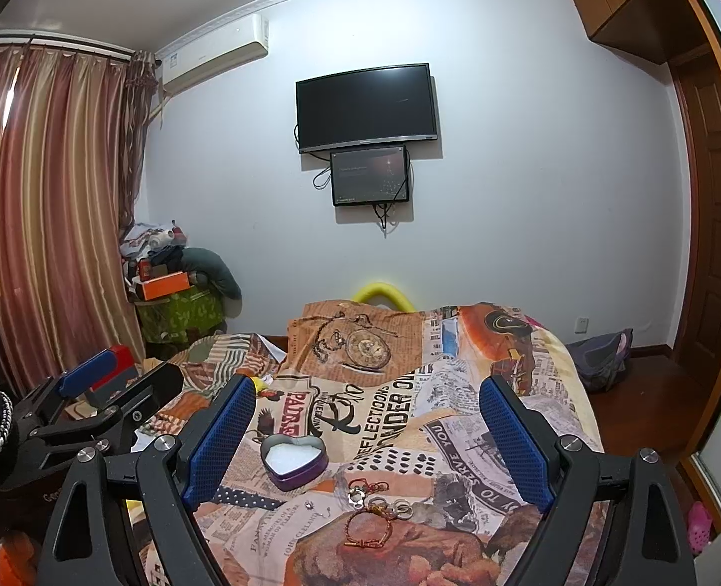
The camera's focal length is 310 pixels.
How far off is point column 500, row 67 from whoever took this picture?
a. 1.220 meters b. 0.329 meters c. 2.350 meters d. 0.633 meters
a
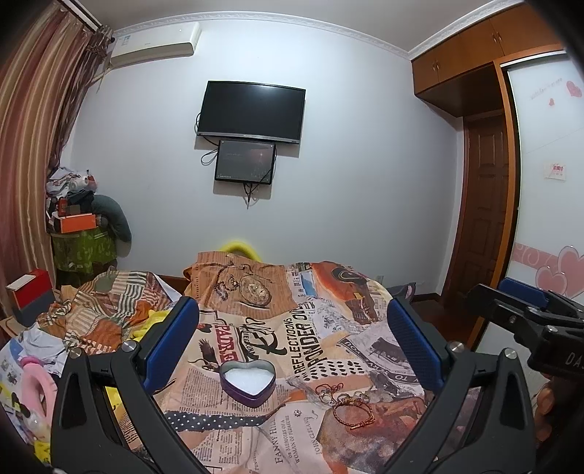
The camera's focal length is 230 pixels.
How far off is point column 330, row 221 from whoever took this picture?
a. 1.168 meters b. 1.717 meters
b
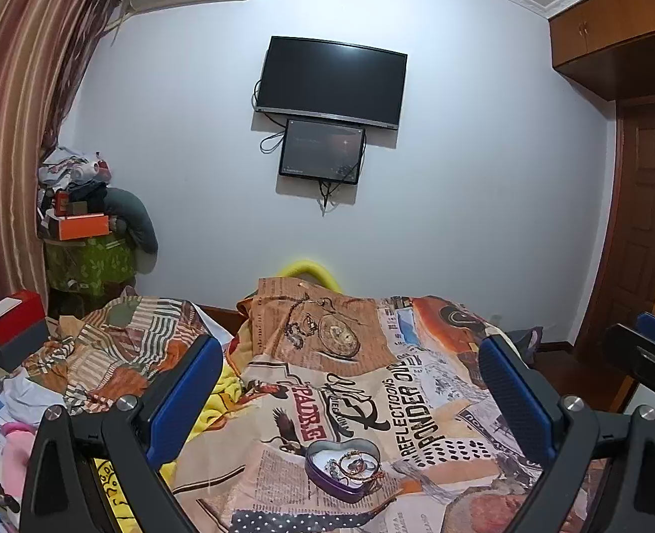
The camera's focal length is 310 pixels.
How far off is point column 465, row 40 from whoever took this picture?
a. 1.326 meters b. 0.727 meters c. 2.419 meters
a
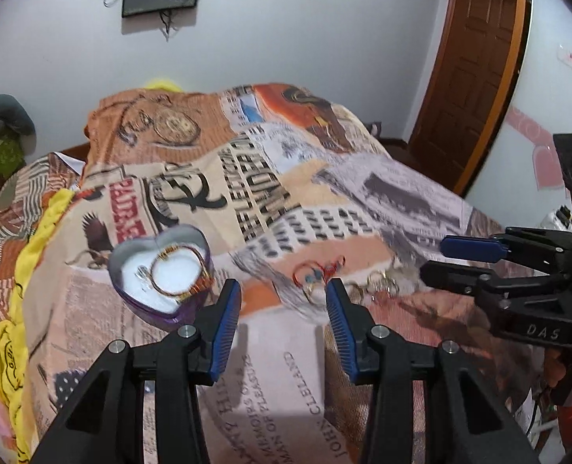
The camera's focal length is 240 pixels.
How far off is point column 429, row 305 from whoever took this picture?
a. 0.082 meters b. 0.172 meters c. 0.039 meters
b
